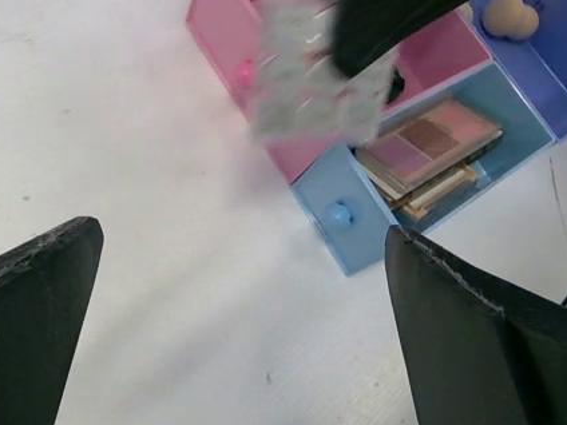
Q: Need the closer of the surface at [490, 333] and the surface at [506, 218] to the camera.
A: surface at [490, 333]
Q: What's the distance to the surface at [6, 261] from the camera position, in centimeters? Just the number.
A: 10.8
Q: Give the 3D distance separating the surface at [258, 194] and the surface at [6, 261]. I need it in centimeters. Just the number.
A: 25.7
